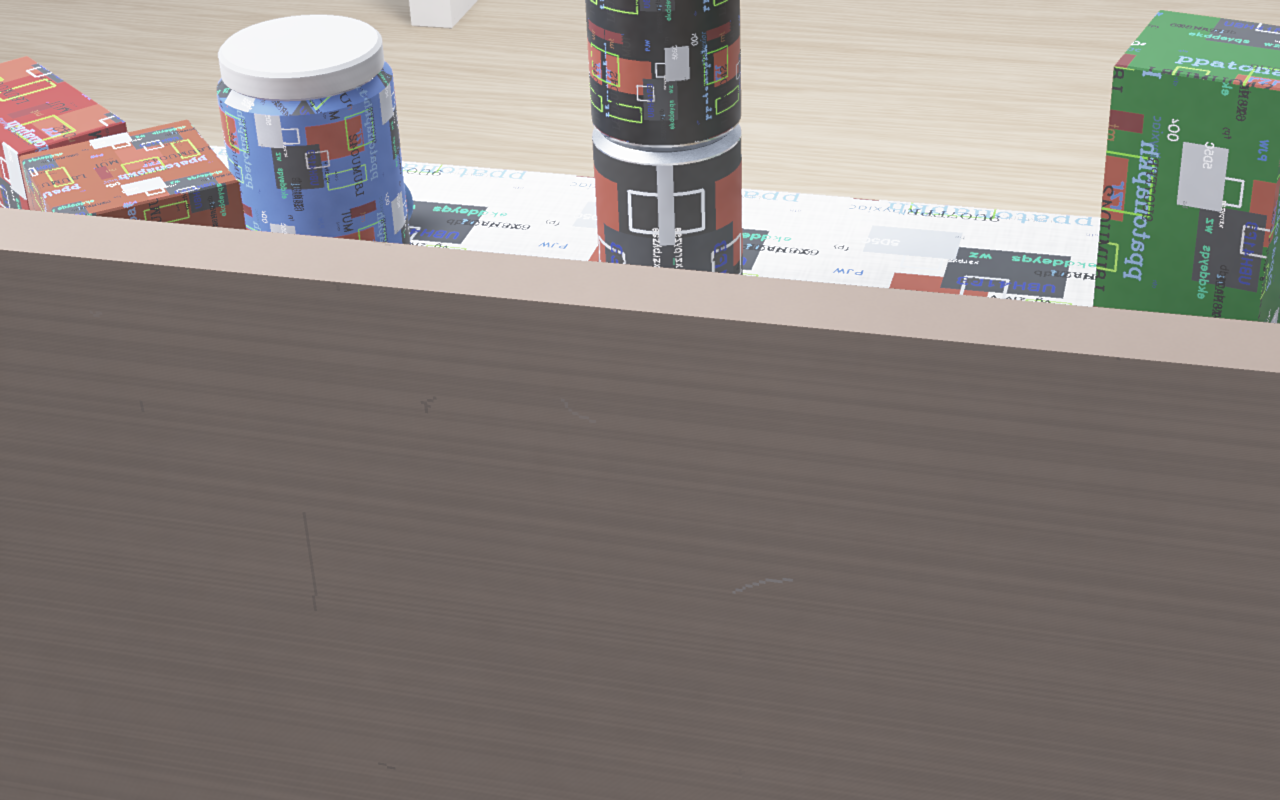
Checking: how far is the box seen at (1193, 172) from my camera right now (centimetres)?
About 88.1 cm from the camera.
How far off is the spot at pixel (103, 634) from whoever took this picture (centimetres)?
Close to 52.4 cm.
What is the distance between the box seen at (1193, 172) and the jar seen at (314, 129), measured point to point (centimetres)?
Around 41.4 cm.
From where this photo was taken, how far away is the jar seen at (314, 129) (centimetres)?
The camera is 99.8 cm from the jar seen at (314, 129).
What is the depth separation between the spot at pixel (1150, 199) and the spot at pixel (359, 22), the farther of the two (centimetres)?
14.6 cm.
How far from the camera would you say the spot at pixel (1087, 256) is (centimetres)?
Looks like 111.7 cm.
